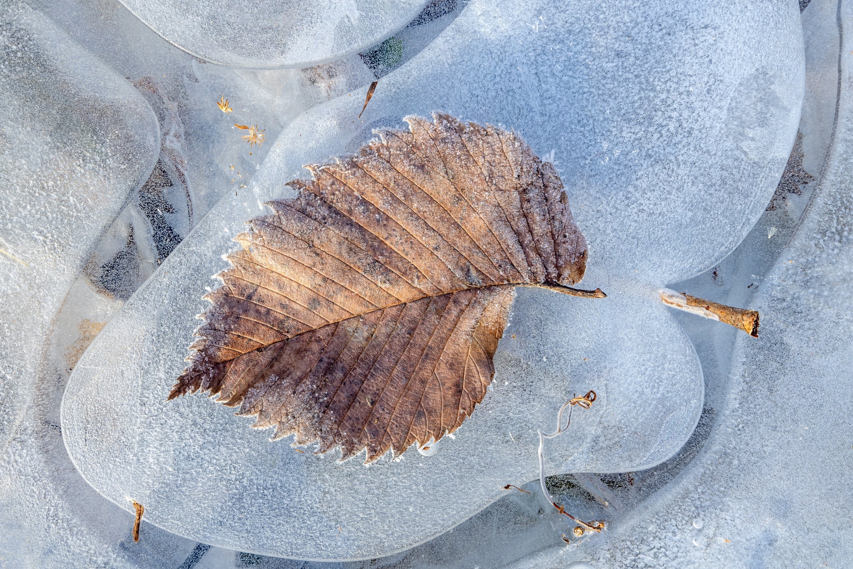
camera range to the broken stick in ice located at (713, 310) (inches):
4.5
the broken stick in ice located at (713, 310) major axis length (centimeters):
2.1
